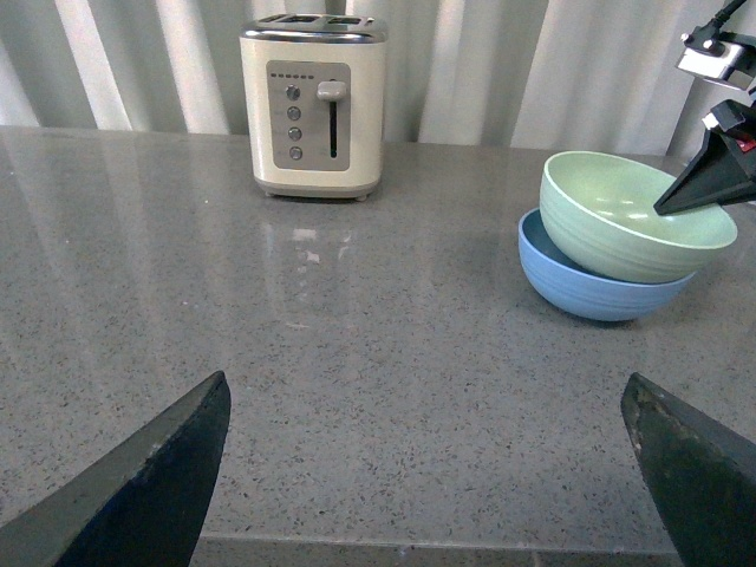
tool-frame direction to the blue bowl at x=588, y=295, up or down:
down
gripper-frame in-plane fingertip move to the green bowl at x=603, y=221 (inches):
right 5.5, down 1.8
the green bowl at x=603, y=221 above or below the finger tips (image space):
above
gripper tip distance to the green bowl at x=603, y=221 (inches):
10.2
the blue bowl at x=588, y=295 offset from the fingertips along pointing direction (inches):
8.6
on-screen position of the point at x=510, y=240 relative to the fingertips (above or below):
above
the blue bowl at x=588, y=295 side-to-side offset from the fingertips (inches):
right 5.7
